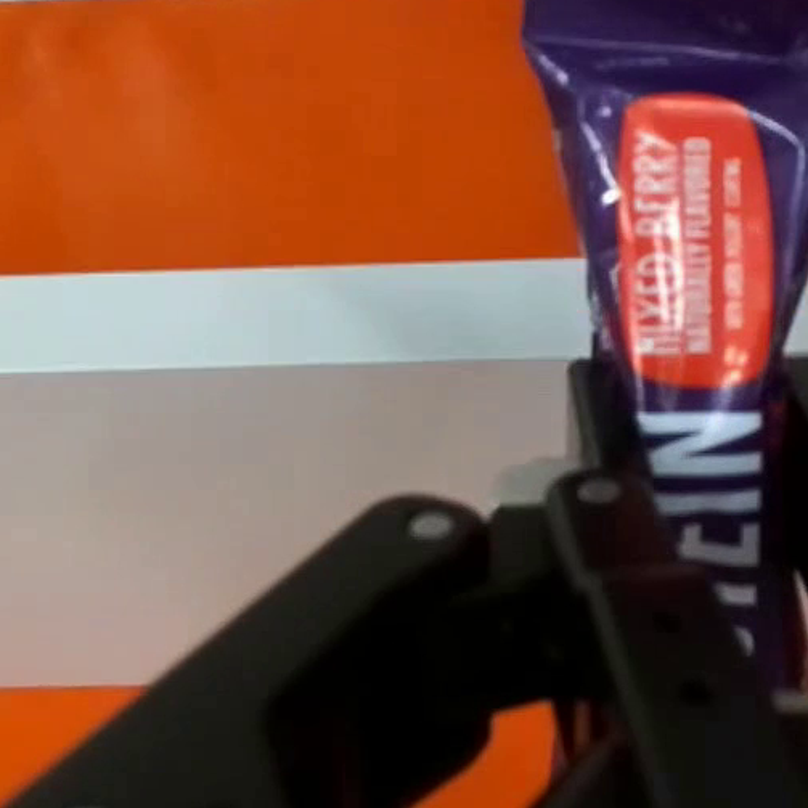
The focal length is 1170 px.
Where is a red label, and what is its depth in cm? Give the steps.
Position in the image: (691, 172)
Endpoints: (693, 95), (697, 387)
Size in pixels = √((697 - 693)² + (387 - 95)²) = 292 px
Actual size ≈ 3.7 cm
Depth = focal length × actual size / size in pixels = 1170 × 3.7 / 292 = 14.8 cm
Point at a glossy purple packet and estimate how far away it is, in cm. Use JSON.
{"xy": [705, 39], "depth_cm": 14.9}
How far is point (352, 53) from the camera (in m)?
0.623
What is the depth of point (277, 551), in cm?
30.3
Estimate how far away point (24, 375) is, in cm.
24.2
